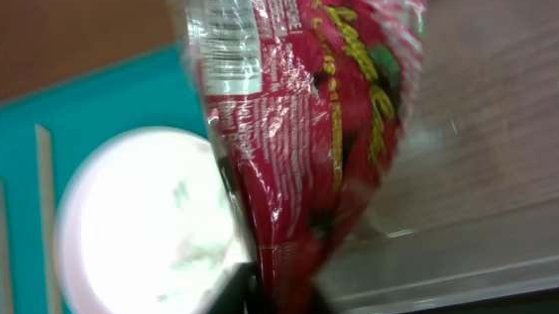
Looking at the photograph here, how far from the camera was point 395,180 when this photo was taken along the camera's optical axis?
0.239 meters

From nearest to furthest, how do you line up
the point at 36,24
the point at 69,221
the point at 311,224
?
the point at 311,224
the point at 69,221
the point at 36,24

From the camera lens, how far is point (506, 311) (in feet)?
0.712

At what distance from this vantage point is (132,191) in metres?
0.269

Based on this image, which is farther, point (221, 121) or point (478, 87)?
point (478, 87)

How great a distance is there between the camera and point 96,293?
0.270 meters

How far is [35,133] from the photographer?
0.307m

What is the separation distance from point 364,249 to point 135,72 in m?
0.243

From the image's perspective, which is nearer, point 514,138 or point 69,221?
point 514,138

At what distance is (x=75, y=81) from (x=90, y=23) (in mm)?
60

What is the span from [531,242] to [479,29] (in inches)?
6.05

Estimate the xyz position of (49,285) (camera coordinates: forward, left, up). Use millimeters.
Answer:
(289, 216, -121)

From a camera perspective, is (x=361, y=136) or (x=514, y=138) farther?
(x=514, y=138)

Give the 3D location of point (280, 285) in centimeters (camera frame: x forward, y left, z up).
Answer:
(7.2, 0.0, -2.9)

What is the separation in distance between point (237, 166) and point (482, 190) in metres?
0.216

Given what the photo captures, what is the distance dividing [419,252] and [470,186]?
2.29 inches

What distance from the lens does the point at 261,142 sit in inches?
2.99

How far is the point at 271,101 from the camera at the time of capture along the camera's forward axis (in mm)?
78

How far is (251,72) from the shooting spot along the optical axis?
8.0 cm

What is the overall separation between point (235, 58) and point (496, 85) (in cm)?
22.6

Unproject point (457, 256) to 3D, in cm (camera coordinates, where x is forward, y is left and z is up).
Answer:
(22.7, -12.5, -7.0)

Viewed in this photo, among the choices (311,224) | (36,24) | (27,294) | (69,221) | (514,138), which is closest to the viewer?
(311,224)

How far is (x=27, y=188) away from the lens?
0.304 meters
